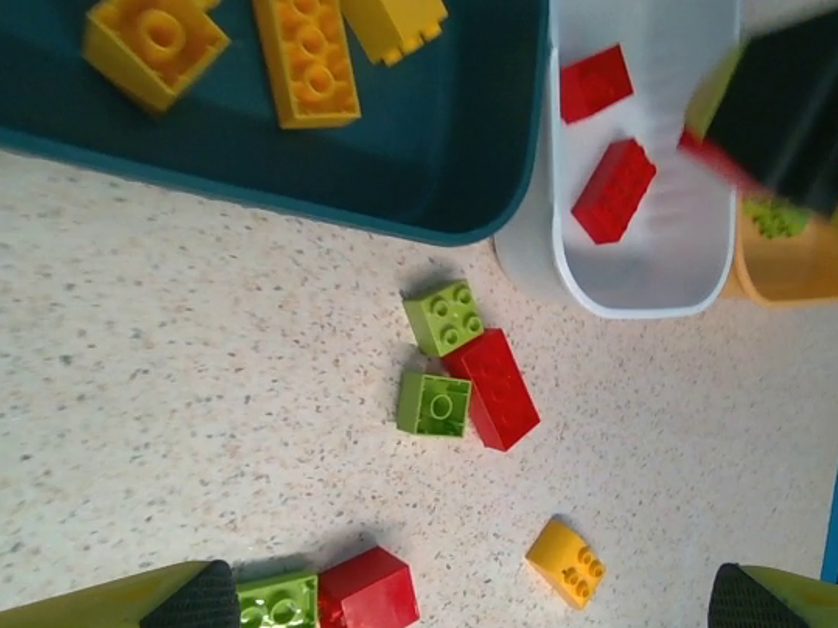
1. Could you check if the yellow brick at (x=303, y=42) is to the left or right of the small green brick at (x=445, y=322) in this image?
left
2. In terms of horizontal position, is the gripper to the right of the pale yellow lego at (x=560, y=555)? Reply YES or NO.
NO
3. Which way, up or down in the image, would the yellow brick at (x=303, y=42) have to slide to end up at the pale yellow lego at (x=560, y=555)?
down
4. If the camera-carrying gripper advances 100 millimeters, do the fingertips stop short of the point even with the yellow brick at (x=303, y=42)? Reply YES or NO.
YES
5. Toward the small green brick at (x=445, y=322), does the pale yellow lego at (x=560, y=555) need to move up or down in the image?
up
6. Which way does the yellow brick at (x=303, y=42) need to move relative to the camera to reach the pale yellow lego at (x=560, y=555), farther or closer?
farther
